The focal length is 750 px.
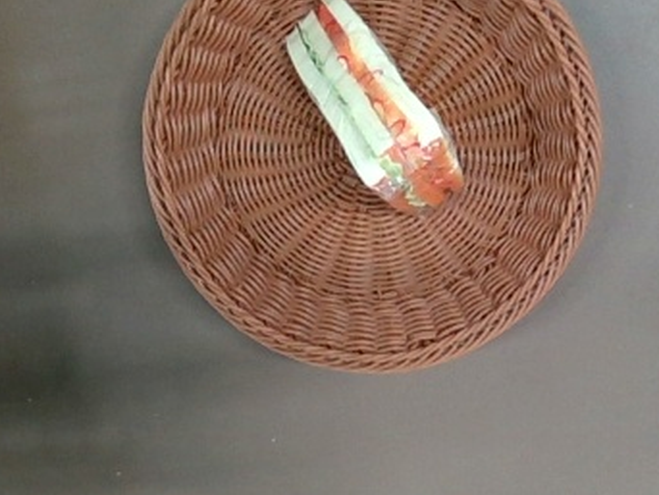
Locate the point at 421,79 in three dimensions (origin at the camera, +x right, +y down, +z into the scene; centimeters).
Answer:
(6.1, -11.0, 50.3)

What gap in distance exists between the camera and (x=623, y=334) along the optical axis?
1.789ft

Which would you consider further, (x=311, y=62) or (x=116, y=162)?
(x=116, y=162)

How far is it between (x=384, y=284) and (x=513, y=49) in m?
0.183

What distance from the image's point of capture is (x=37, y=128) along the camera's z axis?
558 mm

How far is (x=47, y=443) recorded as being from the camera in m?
0.617

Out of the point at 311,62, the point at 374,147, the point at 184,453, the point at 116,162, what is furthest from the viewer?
the point at 184,453

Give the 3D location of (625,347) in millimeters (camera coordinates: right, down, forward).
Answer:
(224, 76, 547)

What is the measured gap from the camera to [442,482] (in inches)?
23.21

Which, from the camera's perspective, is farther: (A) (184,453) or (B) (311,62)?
(A) (184,453)

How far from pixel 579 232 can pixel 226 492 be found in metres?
0.353

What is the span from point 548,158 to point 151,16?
0.285 meters

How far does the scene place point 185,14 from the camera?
479 mm

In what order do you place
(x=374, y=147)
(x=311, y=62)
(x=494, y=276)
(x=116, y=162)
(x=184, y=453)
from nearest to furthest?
(x=374, y=147)
(x=311, y=62)
(x=494, y=276)
(x=116, y=162)
(x=184, y=453)

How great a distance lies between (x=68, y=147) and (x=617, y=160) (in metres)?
0.391

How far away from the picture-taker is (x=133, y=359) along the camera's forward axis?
592 millimetres

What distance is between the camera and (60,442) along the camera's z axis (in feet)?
2.020

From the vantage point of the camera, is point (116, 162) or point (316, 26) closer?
point (316, 26)

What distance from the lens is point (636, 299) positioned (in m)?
0.538

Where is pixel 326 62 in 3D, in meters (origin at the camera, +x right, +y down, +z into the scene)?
(-0.001, -0.110, 0.461)

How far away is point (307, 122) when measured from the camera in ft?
1.705

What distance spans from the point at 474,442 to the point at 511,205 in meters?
0.194

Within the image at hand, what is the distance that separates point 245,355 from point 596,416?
278 millimetres
